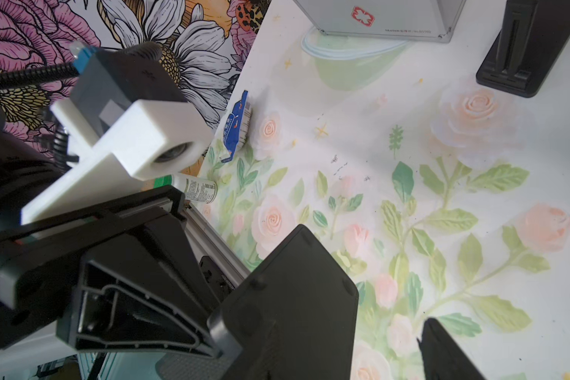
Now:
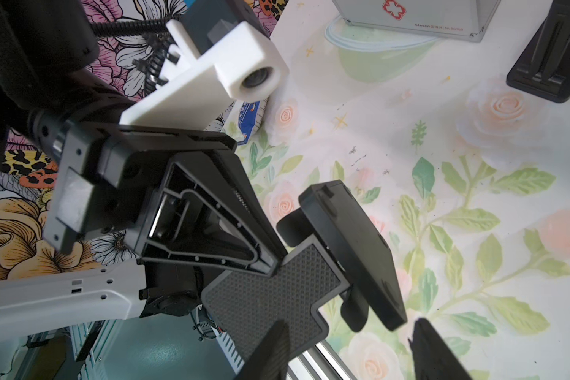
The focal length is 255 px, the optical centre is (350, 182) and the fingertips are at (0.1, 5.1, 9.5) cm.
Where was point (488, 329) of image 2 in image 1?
[474, 329]
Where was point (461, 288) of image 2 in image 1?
[445, 290]
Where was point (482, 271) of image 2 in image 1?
[464, 271]
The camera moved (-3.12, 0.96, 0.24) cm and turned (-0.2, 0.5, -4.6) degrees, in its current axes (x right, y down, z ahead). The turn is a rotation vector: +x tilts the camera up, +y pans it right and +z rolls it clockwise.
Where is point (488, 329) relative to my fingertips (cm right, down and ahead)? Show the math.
Same point in image 1: (474, 329)
Lens distortion: small
Corrected for the turn = (474, 329) rotated by (0.2, -0.5, 4.6) degrees = (459, 337)
Shift in x = 459 − 488 = -29 px
Pixels from centre = 459 − 350 = 109 px
Depth = (focal length × move right − pixels from centre × move ahead) ÷ shift = (255 × (-3.12) − 109 × 0.24) ÷ (-29) = (-795.6 − 26.16) ÷ (-29) = -821.76 ÷ (-29) = 28.3 cm
Right of the camera ≈ 15.4 cm
Down from the camera ≈ 15.2 cm
From the fingertips = (right, down, depth) − fingertips = (15.4, 15.2, 28.3) − (0.1, 5.1, 9.5) = (15.3, 10.1, 18.8) cm
If I closed now, would that point be between the fingertips? no
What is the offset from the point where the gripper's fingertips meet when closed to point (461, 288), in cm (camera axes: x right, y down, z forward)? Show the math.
Same point in image 1: (445, 290)
Lens distortion: small
Corrected for the turn = (445, 290) rotated by (0.2, -0.5, 4.6) degrees = (433, 296)
Shift in x = 433 − 461 = -28 px
Pixels from centre = 433 − 350 = 83 px
Depth = (focal length × move right − pixels from centre × move ahead) ÷ shift = (255 × (-3.12) − 83 × 0.24) ÷ (-28) = (-795.6 − 19.92) ÷ (-28) = -815.52 ÷ (-28) = 29.1 cm
Right of the camera ≈ 12.6 cm
Down from the camera ≈ 11.3 cm
From the fingertips = (right, down, depth) − fingertips = (12.6, 11.3, 29.1) − (0.1, 5.1, 9.5) = (12.5, 6.2, 19.6) cm
If I closed now, would that point be between the fingertips? no
